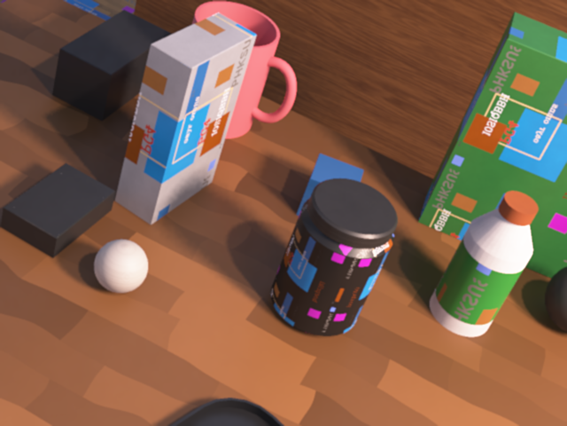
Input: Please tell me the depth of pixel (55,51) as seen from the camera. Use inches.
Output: 40.6
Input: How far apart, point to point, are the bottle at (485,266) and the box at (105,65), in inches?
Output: 16.0
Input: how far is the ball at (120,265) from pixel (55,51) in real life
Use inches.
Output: 14.3
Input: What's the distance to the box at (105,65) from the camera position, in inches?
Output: 36.8
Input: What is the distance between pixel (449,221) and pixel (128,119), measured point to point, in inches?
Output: 13.2
